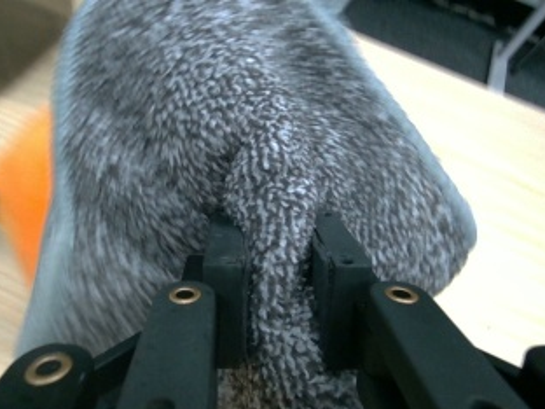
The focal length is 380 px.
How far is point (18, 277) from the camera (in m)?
0.20
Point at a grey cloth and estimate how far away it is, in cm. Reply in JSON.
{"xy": [252, 131], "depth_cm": 8.9}
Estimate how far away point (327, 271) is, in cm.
7.7
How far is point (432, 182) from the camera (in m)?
0.10
